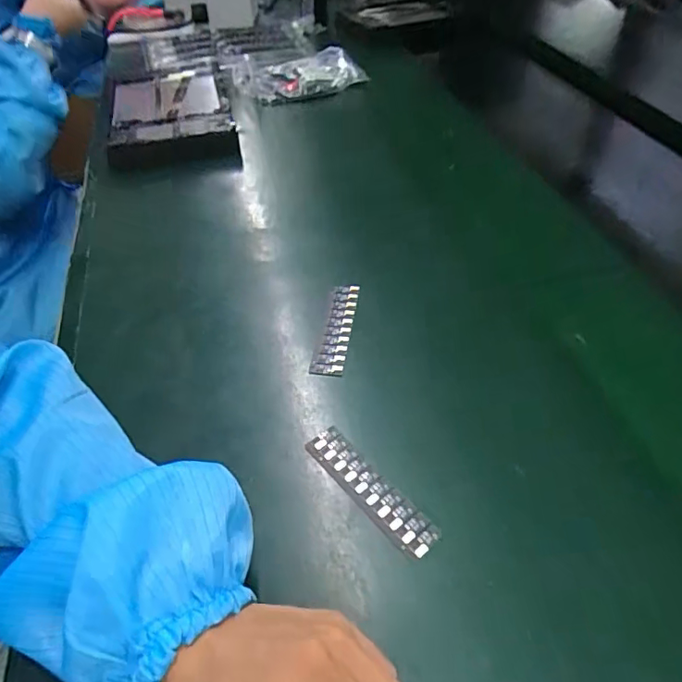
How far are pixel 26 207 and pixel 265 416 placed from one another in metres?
0.448

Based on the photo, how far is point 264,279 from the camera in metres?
0.532

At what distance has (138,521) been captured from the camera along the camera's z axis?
241 millimetres

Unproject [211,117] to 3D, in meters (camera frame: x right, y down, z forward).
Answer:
(-0.148, -0.255, 0.594)

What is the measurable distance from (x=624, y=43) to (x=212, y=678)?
46.29 inches

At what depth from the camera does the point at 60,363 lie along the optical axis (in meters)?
0.304

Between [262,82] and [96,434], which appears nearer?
[96,434]

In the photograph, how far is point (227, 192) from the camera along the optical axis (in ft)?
1.779

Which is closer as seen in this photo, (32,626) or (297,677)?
(297,677)

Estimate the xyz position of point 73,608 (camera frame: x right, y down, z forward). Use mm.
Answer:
(-113, 113, 222)

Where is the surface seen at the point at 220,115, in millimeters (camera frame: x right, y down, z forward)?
(-136, -255, 587)

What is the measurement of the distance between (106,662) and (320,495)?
13.8 cm

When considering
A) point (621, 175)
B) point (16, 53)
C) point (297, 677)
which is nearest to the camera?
point (297, 677)

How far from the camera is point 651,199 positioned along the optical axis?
105.9cm

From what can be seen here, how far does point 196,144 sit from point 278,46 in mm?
308

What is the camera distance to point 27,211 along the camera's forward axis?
0.609 meters

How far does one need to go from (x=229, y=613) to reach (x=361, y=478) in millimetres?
113

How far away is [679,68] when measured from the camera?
3.249 feet

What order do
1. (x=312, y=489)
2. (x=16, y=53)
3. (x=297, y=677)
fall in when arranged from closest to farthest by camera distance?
1. (x=297, y=677)
2. (x=312, y=489)
3. (x=16, y=53)

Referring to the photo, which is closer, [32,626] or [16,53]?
[32,626]

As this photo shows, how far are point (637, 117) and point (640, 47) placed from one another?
0.144 m

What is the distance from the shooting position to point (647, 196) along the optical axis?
41.57 inches

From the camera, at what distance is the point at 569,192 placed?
3.395ft
